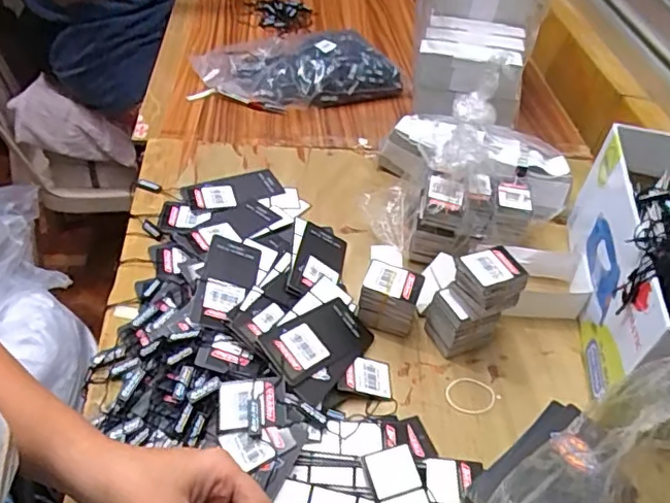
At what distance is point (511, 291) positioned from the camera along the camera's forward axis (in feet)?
1.629

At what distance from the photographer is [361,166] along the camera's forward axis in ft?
2.417

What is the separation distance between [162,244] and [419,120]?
1.061 ft

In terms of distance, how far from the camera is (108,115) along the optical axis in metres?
1.212

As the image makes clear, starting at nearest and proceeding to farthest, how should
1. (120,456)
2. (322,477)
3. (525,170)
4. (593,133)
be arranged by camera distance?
(120,456) < (322,477) < (525,170) < (593,133)

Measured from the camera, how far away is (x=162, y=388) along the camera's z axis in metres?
0.469

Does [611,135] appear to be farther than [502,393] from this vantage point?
Yes

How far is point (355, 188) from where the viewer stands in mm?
704

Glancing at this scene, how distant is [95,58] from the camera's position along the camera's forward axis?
43.35 inches

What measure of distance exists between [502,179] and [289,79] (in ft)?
1.110

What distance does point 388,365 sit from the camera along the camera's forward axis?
52.8 centimetres

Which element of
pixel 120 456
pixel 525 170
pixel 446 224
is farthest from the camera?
pixel 525 170

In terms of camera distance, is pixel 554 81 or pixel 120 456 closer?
pixel 120 456

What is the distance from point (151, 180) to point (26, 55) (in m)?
0.868

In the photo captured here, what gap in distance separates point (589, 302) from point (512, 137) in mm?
219

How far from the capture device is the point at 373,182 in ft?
2.352

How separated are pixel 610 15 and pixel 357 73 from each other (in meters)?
0.436

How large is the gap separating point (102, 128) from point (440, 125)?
0.821 metres

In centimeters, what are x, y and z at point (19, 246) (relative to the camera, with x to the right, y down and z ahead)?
(-59.6, -0.9, 112.2)

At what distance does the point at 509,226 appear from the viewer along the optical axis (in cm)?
63.0

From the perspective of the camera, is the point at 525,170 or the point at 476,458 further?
the point at 525,170

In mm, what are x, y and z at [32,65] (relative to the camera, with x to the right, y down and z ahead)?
(-668, -411, 1314)

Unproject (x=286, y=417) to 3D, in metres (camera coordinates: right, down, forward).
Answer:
(-0.037, 0.124, 0.445)
